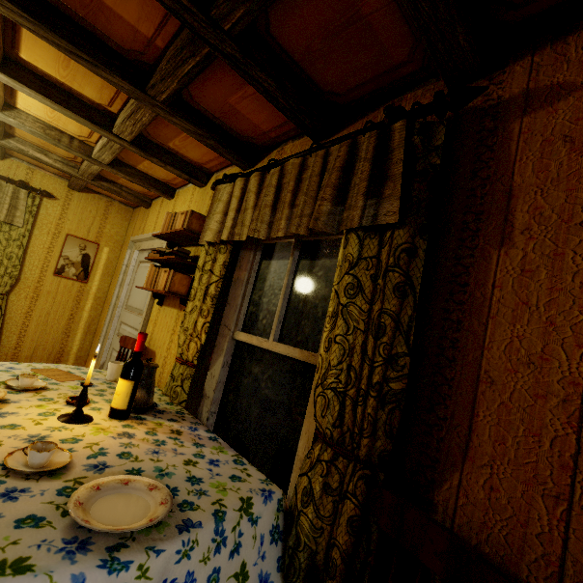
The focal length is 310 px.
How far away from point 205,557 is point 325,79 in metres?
2.18

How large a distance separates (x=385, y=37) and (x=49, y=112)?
294 centimetres

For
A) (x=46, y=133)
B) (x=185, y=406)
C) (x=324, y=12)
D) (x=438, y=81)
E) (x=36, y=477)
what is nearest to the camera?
(x=36, y=477)

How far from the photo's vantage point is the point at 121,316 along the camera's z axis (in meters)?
4.30

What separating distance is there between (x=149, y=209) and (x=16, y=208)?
5.12 ft

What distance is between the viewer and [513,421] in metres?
0.95

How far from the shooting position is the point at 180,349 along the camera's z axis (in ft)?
7.75

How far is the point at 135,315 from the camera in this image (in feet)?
12.8

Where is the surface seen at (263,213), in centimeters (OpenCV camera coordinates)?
(-17, -47, 190)

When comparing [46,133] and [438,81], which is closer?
[438,81]

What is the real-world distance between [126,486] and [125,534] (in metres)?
0.21

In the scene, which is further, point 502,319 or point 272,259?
point 272,259

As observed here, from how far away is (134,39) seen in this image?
177cm

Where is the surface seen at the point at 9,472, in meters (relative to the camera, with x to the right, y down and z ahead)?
(-0.94, 0.61, 1.03)

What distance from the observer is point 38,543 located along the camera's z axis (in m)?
0.78

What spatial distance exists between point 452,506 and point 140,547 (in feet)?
3.17

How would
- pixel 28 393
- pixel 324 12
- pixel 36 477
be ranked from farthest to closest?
pixel 28 393 → pixel 324 12 → pixel 36 477

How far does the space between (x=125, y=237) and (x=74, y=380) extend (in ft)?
11.3

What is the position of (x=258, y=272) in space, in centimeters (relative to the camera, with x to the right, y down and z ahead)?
(-24, -13, 226)

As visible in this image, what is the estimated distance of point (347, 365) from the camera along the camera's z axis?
1.26 meters

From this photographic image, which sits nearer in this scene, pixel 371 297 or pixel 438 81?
pixel 371 297

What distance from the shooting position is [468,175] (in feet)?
4.17

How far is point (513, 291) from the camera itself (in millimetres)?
1048
